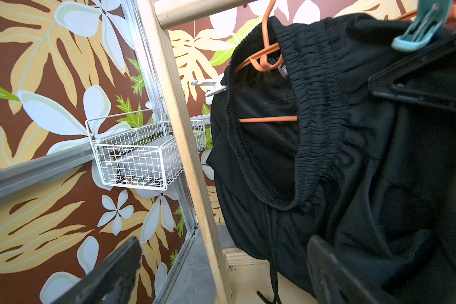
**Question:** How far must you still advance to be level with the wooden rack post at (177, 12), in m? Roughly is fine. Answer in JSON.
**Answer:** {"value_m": 0.20}

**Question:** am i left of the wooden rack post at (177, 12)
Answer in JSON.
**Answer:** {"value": false}

